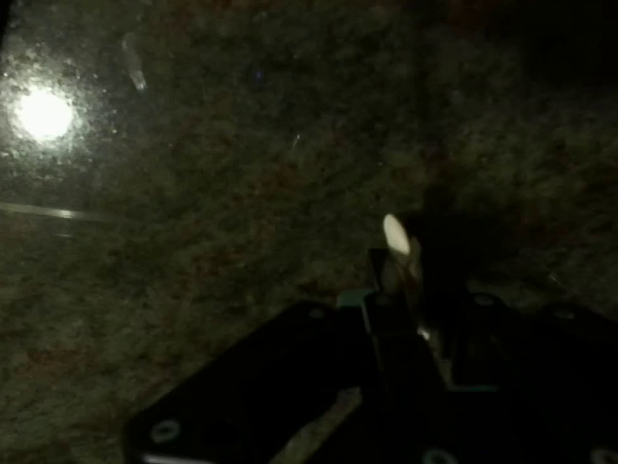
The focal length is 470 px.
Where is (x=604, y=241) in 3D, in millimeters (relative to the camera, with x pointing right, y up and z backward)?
(127, -4, -201)

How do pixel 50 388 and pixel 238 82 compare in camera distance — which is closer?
pixel 238 82

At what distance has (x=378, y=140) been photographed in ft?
0.61

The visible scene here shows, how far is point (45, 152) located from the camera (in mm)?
187

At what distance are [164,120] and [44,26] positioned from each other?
0.05 metres

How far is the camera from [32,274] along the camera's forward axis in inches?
8.00

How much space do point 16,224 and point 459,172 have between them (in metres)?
0.18

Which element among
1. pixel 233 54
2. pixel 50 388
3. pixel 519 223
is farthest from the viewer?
pixel 50 388

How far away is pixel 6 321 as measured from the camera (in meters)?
0.21

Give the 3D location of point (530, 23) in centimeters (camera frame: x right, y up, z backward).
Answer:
(8.2, 7.7, -17.4)

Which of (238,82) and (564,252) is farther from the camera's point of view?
(564,252)

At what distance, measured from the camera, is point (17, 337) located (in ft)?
0.70

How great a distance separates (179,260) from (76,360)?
0.07 metres

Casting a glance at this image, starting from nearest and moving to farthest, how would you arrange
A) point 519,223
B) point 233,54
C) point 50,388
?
point 233,54, point 519,223, point 50,388

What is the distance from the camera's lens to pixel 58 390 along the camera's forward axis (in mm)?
221

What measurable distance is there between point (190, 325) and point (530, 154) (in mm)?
160

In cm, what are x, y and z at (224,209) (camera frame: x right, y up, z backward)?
(-3.5, 0.9, -19.5)

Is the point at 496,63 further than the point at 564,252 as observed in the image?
No

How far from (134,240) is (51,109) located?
0.06 meters

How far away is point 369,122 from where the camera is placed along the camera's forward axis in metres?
0.18

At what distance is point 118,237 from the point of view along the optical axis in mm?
198

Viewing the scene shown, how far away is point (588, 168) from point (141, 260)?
0.19 metres

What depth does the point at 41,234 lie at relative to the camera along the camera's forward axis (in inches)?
7.79
